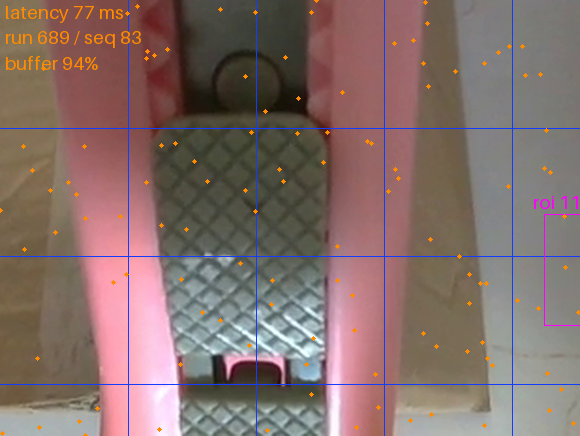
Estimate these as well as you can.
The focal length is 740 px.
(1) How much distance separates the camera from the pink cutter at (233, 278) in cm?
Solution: 6.2
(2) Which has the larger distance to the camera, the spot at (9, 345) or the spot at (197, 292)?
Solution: spot at (9, 345)
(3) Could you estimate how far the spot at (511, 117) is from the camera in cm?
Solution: 32.1
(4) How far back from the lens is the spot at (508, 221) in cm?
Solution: 31.2
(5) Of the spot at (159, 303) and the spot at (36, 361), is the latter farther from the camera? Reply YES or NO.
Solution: YES
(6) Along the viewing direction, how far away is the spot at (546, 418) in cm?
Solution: 29.0
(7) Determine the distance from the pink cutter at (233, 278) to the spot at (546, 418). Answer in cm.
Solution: 26.1
